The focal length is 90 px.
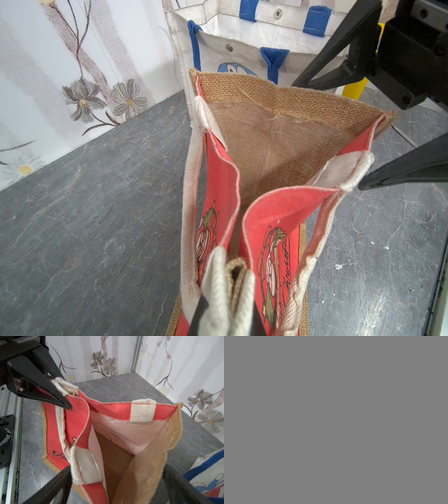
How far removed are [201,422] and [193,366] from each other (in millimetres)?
262

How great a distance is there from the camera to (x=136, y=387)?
23.78 inches

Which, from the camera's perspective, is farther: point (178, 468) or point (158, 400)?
point (158, 400)

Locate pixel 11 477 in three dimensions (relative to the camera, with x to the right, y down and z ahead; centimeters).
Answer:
(-27.6, 14.7, 28.1)

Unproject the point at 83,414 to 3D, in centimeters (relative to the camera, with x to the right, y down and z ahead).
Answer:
(-4.5, -0.8, 15.2)

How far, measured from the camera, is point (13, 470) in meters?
0.291

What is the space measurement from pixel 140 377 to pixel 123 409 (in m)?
0.637

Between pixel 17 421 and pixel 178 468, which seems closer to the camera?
pixel 178 468

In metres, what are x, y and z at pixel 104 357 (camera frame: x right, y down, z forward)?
(-0.046, -0.382, 0.609)

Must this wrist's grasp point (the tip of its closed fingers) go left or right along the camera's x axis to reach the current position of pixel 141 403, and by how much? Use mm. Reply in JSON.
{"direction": "right", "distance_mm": 38}

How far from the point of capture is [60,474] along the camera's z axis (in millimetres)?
84

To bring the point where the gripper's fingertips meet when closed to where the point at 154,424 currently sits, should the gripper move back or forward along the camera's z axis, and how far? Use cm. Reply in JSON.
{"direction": "forward", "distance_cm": 5.6}

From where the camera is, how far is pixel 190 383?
18.07 inches

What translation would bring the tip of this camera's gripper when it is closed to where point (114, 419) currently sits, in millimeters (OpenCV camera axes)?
(-2, -49, 69)

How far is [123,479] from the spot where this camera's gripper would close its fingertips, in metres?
0.203

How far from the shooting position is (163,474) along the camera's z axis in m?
0.095

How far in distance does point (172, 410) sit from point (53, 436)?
0.245 m

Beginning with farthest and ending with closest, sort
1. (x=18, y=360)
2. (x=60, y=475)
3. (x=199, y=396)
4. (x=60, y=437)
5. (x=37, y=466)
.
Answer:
(x=199, y=396) > (x=37, y=466) > (x=60, y=437) > (x=18, y=360) > (x=60, y=475)

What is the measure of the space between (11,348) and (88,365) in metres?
0.552

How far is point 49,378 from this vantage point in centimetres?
14.2

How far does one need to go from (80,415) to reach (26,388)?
86mm

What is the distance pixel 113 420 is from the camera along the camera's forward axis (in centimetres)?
16.6

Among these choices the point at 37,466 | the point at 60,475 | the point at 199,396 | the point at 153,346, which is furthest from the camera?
the point at 153,346

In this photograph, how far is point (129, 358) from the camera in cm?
68.6

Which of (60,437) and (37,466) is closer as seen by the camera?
(60,437)

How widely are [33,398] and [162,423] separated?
0.679ft

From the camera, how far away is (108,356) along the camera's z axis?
61.8cm
